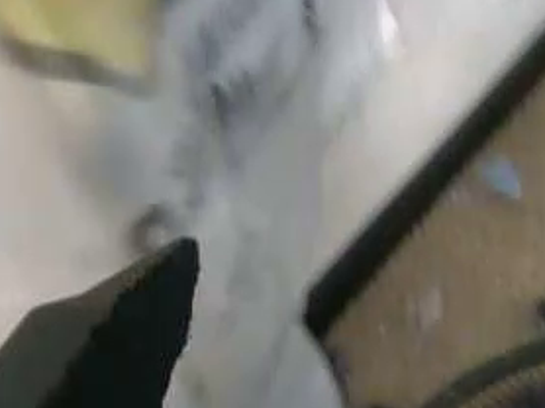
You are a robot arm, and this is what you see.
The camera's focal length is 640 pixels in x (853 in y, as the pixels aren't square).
Input: Can you estimate how far point (189,138) is from point (69,252) in cm? Just the number.
Output: 5.7
Input: Can you estimate how far point (42,57) is from point (244,102) in cm? Just the number.
Output: 10.0
Input: Can you estimate how far point (487,183) is from point (532,169) in cm? Just the number.
Output: 5.2
Input: Camera-wise, point (244,102) or point (30,240), which is closer?
Output: point (30,240)
Input: Work out whether point (487,183) or point (189,138) is the more distant one.
Output: point (487,183)
Input: Is point (69,252) nearer the camera than point (532,169), or is it the reverse?
Output: point (69,252)
Input: Tell me how far into the scene point (42,57) sits, measured from the camera. Report lengths in cm. Just the number.
Output: 23.2
